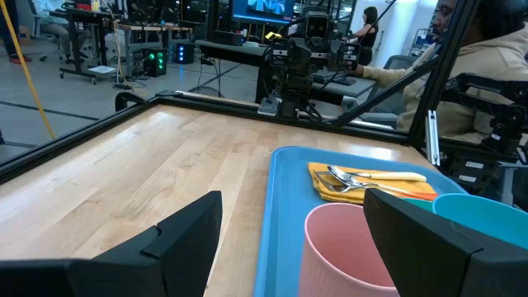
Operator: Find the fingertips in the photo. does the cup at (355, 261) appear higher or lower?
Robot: lower
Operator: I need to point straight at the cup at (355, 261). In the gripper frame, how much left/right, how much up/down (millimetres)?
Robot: 64mm right, 108mm down
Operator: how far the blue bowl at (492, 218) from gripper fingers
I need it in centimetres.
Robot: 32.6cm
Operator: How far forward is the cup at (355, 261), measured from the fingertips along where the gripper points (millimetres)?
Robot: 82mm
